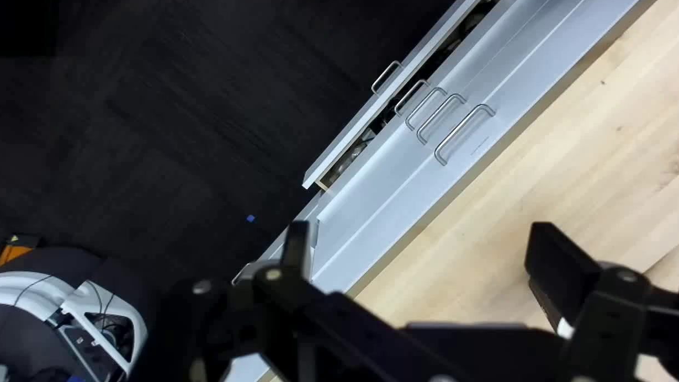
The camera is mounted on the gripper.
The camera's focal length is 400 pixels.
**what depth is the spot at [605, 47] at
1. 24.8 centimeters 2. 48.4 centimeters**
2

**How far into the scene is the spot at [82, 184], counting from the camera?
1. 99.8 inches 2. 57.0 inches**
2

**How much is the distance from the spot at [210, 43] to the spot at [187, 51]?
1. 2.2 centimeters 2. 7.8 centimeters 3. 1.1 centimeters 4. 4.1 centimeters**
2

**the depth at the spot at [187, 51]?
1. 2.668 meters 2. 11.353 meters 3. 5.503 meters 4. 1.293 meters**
4

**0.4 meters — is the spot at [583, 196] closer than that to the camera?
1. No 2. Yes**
1

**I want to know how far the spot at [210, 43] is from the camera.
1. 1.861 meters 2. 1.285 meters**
2

